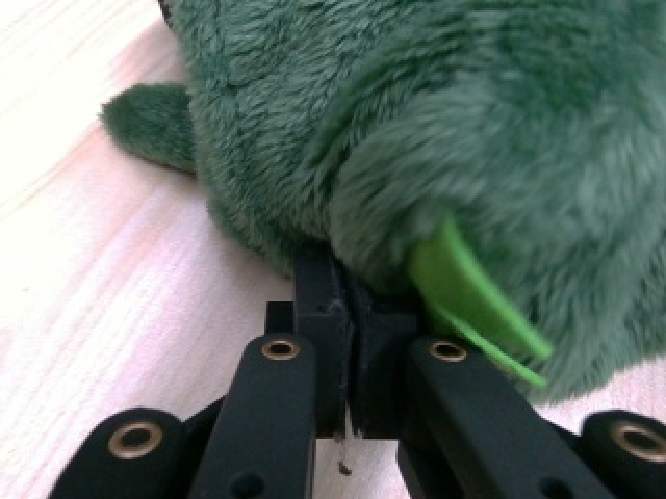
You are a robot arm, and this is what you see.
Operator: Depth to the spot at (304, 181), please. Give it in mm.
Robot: 83 mm.
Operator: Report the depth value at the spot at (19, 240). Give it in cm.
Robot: 11.6 cm.
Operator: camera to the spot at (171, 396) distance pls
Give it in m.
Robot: 0.104 m.
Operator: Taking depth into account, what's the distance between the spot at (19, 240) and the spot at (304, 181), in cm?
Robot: 8.7 cm.
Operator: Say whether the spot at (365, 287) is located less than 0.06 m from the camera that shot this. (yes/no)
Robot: No.
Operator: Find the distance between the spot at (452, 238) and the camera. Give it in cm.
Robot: 6.9 cm.
